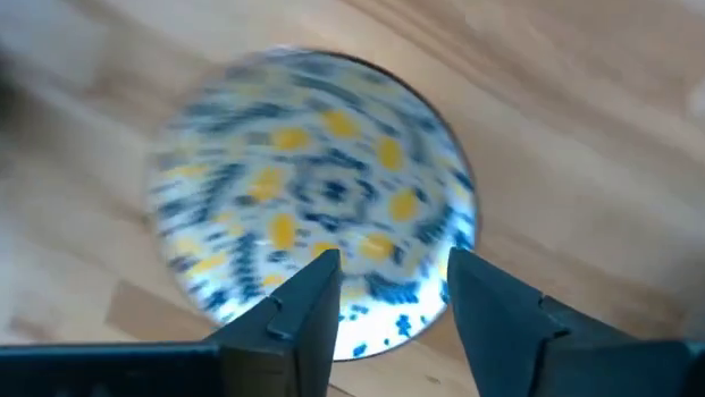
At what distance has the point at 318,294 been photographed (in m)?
0.07

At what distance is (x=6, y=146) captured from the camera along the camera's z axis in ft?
0.73

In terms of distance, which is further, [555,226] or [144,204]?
[144,204]

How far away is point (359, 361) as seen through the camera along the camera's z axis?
0.22 meters

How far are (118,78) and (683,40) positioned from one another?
0.864 feet

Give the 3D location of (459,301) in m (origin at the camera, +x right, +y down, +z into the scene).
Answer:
(0.027, 0.026, 0.093)

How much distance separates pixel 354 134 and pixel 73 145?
164 mm

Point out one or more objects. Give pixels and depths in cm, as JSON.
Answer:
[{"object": "blue-and-yellow mini bowl", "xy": [317, 194], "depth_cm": 19.0}]

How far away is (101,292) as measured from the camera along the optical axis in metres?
0.24

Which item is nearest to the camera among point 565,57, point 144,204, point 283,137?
point 565,57

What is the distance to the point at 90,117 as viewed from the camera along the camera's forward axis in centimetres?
20.6

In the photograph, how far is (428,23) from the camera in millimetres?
161

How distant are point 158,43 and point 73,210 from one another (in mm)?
117

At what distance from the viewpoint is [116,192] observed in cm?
21.6

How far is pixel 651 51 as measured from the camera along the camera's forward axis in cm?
14.7

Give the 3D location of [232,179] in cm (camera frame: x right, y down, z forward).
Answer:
(-6.4, -1.0, 19.7)

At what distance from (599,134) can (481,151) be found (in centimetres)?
5.1

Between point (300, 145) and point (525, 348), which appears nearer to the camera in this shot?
point (525, 348)
